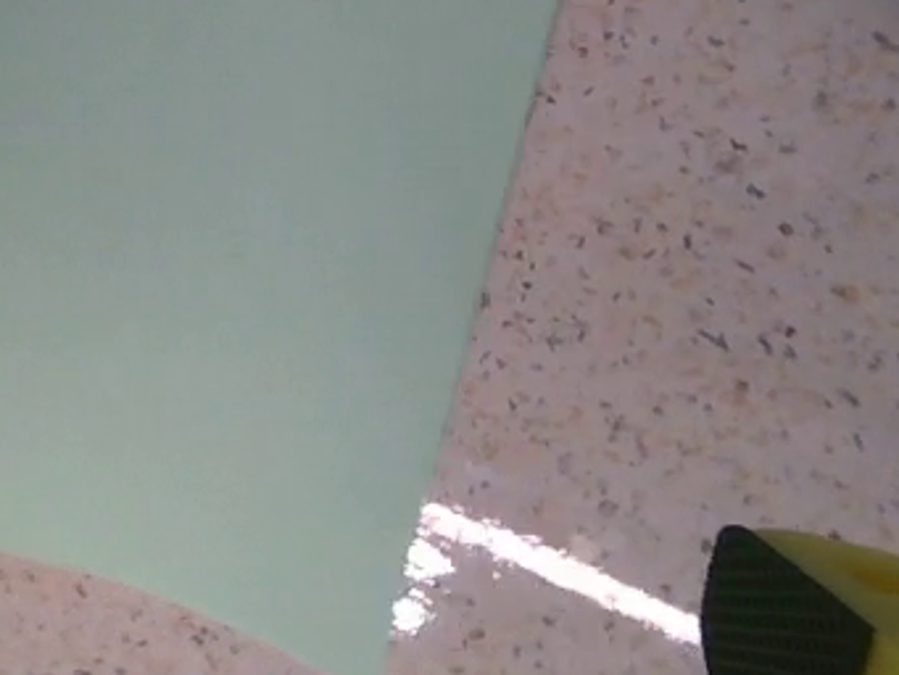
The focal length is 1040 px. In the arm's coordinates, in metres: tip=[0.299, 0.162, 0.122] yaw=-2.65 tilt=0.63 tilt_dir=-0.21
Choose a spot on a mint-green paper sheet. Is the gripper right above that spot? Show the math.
Mint-green paper sheet: at (143, 17)
Where the gripper would land: (602, 345)
Offset right in the image ~ -0.091 m
Offset up in the image ~ 0.065 m
Image right, in the arm's axes = (cos(yaw), sin(yaw)) = (cos(-2.65), sin(-2.65)) = (-0.882, -0.472)
Image up, in the arm's axes = (-sin(yaw), cos(yaw)) = (0.472, -0.882)
Move = offset right * image right + offset up * image up = -0.091 * (-0.882, -0.472) + 0.065 * (0.472, -0.882) = (0.111, -0.014) m
Target = tip + move = (0.299, 0.162) + (0.111, -0.014) = (0.410, 0.148) m
Distance to move = sqrt(0.111**2 + (-0.014)**2) = 0.112 m
Lined up (within 0.02 m)? 0.112 >= 0.02, so no
